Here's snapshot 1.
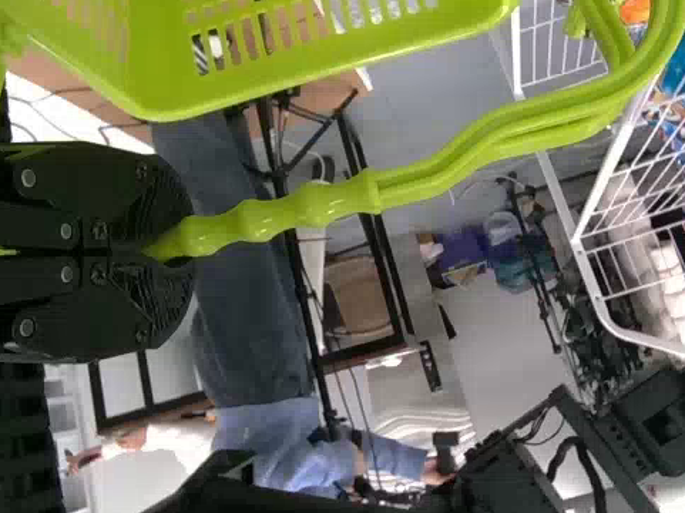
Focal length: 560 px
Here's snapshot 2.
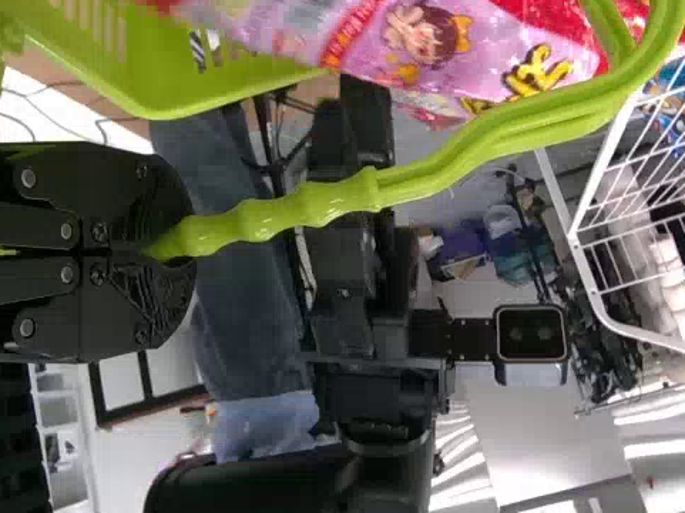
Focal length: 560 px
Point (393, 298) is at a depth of 0.303 m.
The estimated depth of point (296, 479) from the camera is 0.427 m.
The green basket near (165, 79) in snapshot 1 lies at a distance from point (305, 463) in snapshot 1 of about 1.193 m.
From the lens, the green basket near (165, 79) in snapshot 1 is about 0.314 m away.
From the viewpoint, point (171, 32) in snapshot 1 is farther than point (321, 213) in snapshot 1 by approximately 0.152 m.
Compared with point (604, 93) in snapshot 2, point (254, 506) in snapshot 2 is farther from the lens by 0.284 m.
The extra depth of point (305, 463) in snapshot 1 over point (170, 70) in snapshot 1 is 1.033 m.
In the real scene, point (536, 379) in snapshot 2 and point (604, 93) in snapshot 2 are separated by 0.214 m, point to point.
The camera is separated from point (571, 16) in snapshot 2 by 0.221 m.
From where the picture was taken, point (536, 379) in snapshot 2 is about 0.320 m away.
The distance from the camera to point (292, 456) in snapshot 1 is 1.349 m.
